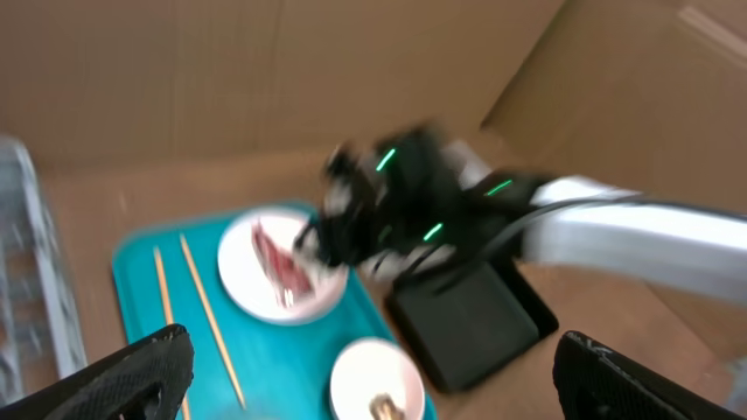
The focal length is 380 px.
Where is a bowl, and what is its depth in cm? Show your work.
Pixel: (375, 371)
Edge pixels: (332, 378), (420, 378)
Apparent size = 420 − 332 = 88 px
True size ≈ 11.4 cm
Depth = focal length × true size ÷ apparent size = 380 × 11.4 ÷ 88 = 49.2 cm
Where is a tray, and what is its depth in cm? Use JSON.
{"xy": [284, 356], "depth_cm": 48.4}
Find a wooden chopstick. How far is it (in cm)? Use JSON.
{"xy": [184, 245], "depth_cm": 53.1}
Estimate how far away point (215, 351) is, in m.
0.458
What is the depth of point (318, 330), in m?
0.524
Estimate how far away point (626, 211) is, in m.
0.288
